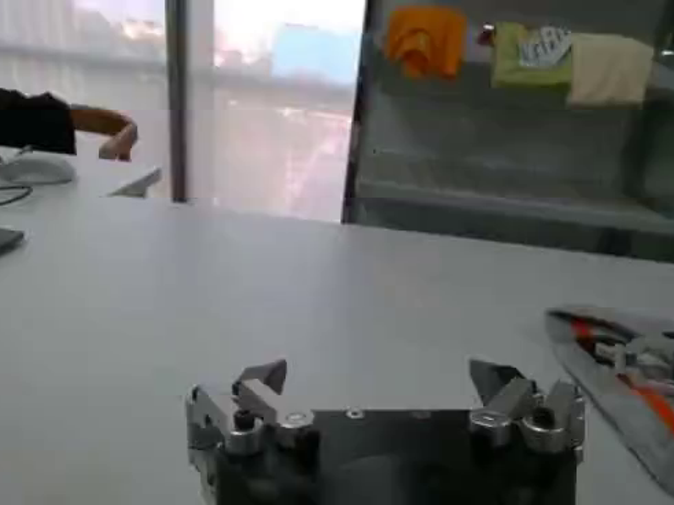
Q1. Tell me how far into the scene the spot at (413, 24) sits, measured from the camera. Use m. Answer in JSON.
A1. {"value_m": 1.065}

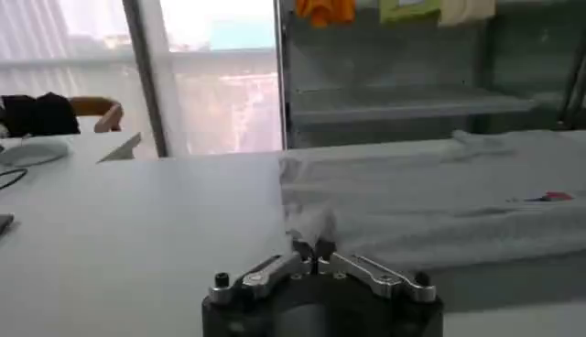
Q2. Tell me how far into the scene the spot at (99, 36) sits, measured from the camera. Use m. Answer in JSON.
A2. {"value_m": 1.520}

